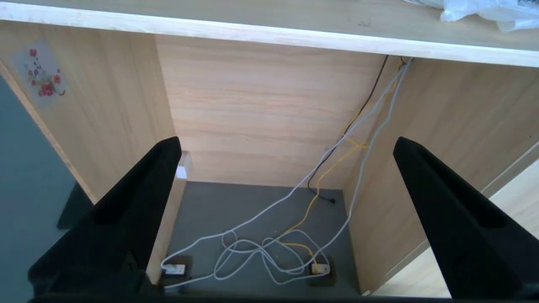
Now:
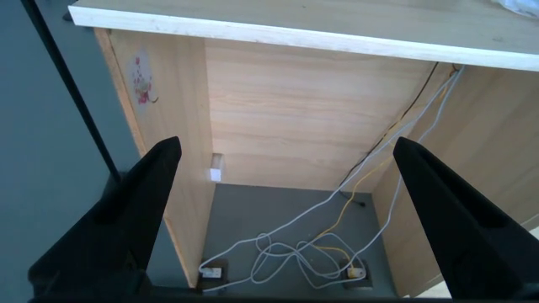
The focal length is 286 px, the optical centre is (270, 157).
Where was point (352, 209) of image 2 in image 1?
[321, 205]
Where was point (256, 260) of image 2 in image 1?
[220, 257]
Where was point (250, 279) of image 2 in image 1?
[213, 275]
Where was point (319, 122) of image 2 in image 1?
[279, 118]
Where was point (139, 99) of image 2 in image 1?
[39, 91]
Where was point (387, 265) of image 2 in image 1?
[353, 261]
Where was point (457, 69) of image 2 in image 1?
[405, 62]
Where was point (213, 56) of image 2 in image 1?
[165, 53]
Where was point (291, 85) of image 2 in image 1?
[246, 81]
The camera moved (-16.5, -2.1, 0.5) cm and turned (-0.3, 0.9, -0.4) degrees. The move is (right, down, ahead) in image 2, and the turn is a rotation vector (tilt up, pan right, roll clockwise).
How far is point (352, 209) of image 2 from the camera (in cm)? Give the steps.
Match in image 1: (321, 205)
Lens distortion: small
Without the rotation = (321, 205) rotated by (0.3, -0.9, 0.4) degrees = (316, 204)
Disparity in x = 316 − 352 = -36 px
Pixels from centre = 316 − 270 = 46 px
Depth = (focal length × move right − pixels from centre × move ahead) / disparity = (286 × (-16.5) − 46 × 0.5) / (-36) = (-4719 − 23) / (-36) = -4742 / (-36) = 131.7 cm
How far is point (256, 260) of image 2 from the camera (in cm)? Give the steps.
Match in image 1: (220, 257)
Lens distortion: small
Without the rotation = (220, 257) rotated by (0.3, -0.9, 0.4) degrees = (215, 255)
Disparity in x = 215 − 256 = -41 px
Pixels from centre = 215 − 270 = -55 px
Depth = (focal length × move right − pixels from centre × move ahead) / disparity = (286 × (-16.5) − (-55) × 0.5) / (-41) = (-4719 − (-27.5)) / (-41) = -4691.5 / (-41) = 114.4 cm
